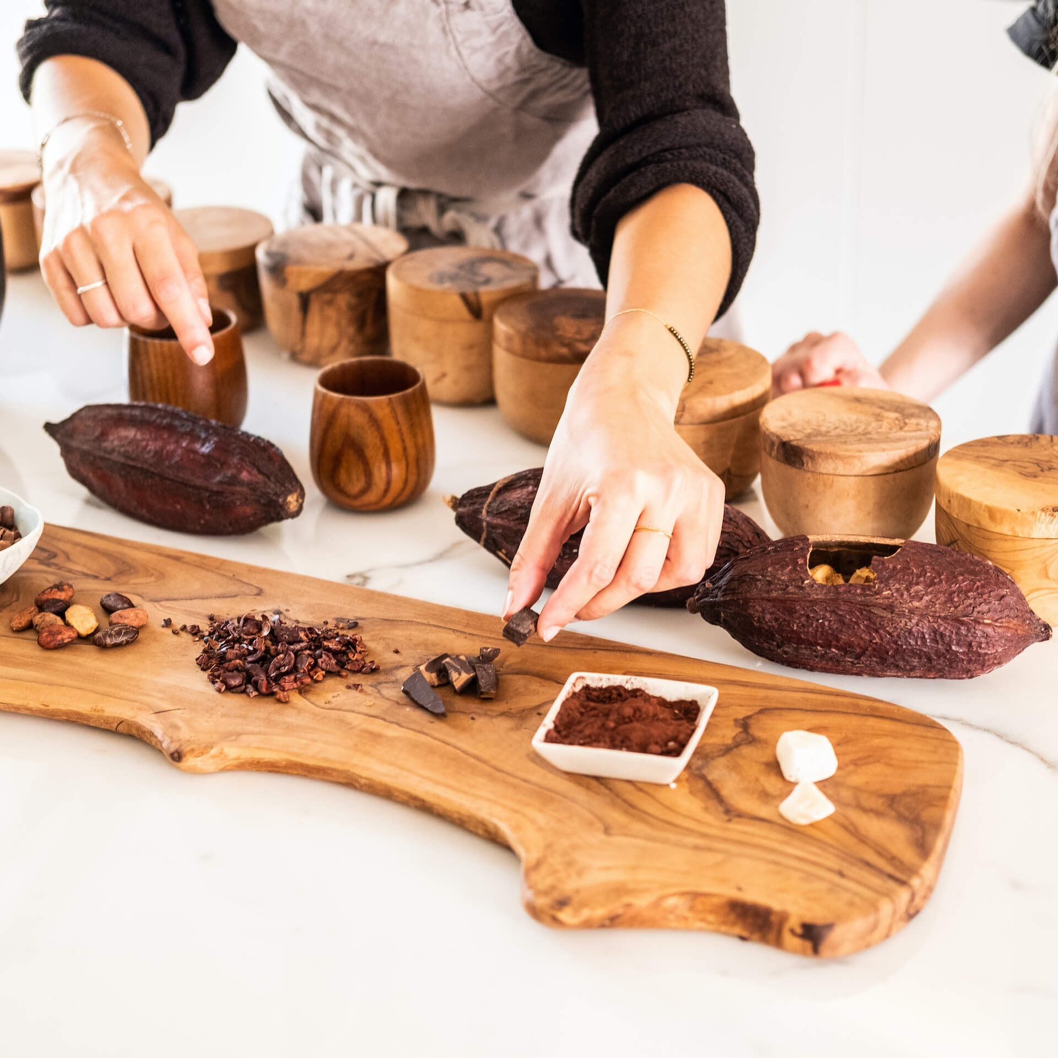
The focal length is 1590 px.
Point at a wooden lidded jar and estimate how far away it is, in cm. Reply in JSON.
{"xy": [847, 463], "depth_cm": 80.9}
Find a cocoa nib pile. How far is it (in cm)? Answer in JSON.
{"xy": [278, 654], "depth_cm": 76.8}
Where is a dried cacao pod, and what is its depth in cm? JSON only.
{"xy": [874, 613], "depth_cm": 73.5}
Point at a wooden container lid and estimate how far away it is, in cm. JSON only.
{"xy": [849, 431], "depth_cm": 83.4}
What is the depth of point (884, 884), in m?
0.642
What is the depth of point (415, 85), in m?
1.068
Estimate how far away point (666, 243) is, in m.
0.878
